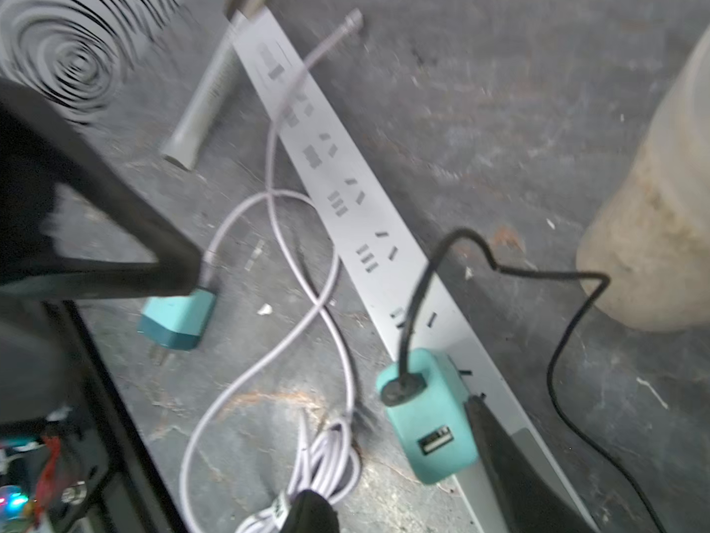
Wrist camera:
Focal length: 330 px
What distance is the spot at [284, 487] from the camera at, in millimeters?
Around 206 mm.

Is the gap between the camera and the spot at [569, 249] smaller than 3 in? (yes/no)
No.

